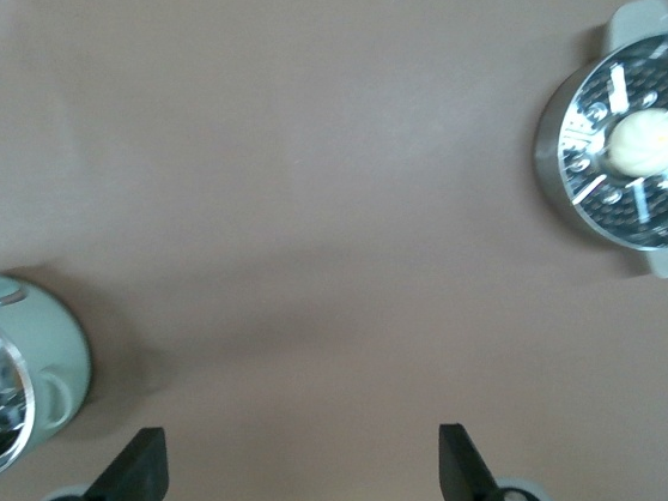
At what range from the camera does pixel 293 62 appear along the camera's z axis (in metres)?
0.591

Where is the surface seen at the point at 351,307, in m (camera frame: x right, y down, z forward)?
(0.024, 0.078, 0.636)

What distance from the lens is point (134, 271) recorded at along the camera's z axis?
64.8cm

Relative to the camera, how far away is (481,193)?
601 millimetres

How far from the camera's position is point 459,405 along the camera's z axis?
0.649m

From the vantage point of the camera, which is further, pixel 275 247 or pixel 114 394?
pixel 114 394

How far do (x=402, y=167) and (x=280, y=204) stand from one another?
168 millimetres

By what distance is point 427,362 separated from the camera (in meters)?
0.642

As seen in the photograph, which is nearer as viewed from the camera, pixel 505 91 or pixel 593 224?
pixel 593 224

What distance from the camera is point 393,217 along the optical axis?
24.15 inches

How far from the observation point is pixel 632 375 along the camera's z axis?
626 millimetres

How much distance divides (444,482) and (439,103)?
0.523 m

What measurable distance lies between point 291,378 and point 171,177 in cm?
32.2

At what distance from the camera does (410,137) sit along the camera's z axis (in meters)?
0.596

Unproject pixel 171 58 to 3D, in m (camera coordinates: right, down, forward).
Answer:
(-0.209, -0.247, 0.599)

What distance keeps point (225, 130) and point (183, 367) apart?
0.340 metres

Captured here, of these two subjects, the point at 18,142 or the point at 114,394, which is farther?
the point at 114,394
